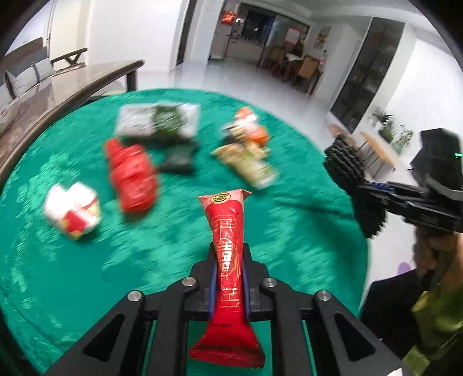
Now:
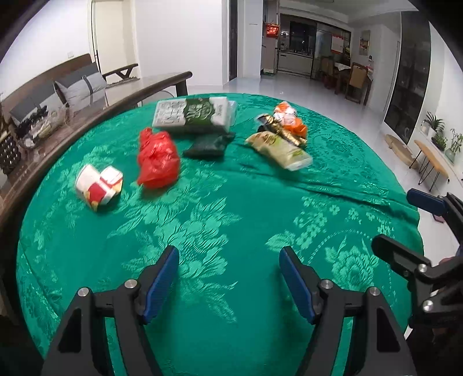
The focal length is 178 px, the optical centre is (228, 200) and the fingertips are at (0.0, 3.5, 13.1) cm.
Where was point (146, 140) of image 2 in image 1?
[118, 155]
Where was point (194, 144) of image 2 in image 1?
[165, 157]
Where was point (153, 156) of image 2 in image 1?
[133, 177]
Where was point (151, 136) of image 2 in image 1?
[124, 150]
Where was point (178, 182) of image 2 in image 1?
[158, 201]
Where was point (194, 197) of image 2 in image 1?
[177, 217]
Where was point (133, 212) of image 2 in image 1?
[120, 239]
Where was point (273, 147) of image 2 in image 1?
[243, 163]
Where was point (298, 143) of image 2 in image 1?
[263, 155]
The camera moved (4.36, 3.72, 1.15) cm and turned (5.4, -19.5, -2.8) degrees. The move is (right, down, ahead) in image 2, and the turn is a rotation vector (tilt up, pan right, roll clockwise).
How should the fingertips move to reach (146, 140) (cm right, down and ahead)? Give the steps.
Same point in image 1: (118, 155)
Lens distortion: too large to triangulate
Estimated depth: about 19.8 cm
Right of the camera: about -10.4 cm
Down from the camera: about -7.6 cm
From the fingertips = (right, down, depth) - fingertips = (-10.4, -7.6, 19.8) - (0.0, 3.5, 13.1) = (-10.4, -11.1, 6.7) cm
Between the fingers? no
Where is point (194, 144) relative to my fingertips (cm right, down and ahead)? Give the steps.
Same point in image 1: (165, 157)
Lens distortion: small
Without the rotation = (165, 157) rotated by (-5.4, 19.5, 2.8) degrees = (230, 175)
Parallax in x = 230 - 194 = 36 px
Pixels from centre = 230 - 228 = 2 px
Depth = (focal length * move right - pixels from centre * move ahead) / parallax = (178 * 4.36 - 2 * 1.15) / 36 = (776.08 - 2.3) / 36 = 773.78 / 36 = 21.5 cm
Right of the camera: about -4.4 cm
Down from the camera: about -7.1 cm
From the fingertips = (right, down, depth) - fingertips = (-4.4, -7.1, 21.5) - (0.0, 3.5, 13.1) = (-4.4, -10.6, 8.4) cm
Between the fingers? no
